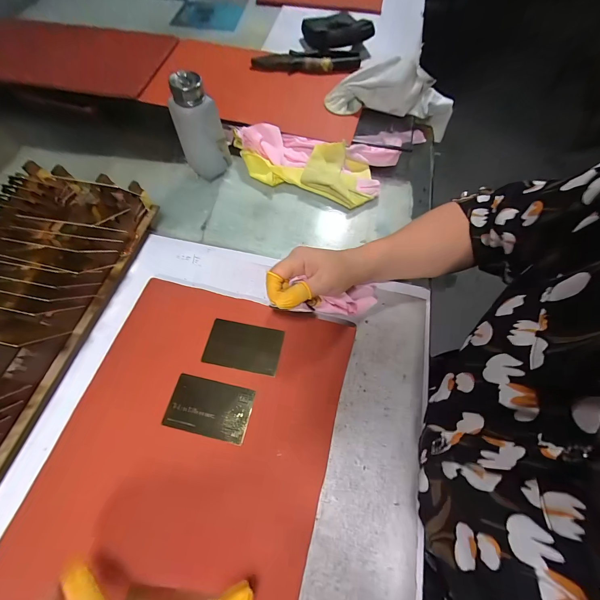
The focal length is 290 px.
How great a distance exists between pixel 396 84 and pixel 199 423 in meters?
0.534

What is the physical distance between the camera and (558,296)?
186 mm

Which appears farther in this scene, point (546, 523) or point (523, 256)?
point (523, 256)

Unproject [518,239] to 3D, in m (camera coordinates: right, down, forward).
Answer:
(0.202, -0.056, 0.265)

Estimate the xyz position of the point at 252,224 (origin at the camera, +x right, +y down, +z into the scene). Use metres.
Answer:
(-0.069, -0.110, 0.421)

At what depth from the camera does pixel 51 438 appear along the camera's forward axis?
294 mm

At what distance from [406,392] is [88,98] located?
2.316 feet

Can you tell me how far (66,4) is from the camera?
98.6cm

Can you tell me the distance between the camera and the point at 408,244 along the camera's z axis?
0.340m

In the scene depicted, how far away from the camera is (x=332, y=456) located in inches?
11.25

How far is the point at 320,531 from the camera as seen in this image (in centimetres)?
26.2

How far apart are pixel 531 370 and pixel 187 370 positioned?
0.992ft

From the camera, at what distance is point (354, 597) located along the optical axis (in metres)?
0.242

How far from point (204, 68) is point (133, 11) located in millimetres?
690

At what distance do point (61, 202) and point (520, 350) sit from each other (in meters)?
0.529

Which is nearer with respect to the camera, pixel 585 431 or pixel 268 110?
pixel 585 431

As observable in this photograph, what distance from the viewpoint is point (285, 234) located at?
415 mm

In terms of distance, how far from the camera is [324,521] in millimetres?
265

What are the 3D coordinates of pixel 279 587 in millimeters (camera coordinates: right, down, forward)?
(-17, 241, 242)

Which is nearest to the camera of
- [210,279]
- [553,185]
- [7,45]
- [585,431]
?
[585,431]

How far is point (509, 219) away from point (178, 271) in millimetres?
380

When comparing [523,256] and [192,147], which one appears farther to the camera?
[192,147]

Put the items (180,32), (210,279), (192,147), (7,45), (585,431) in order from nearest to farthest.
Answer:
(585,431)
(210,279)
(192,147)
(180,32)
(7,45)
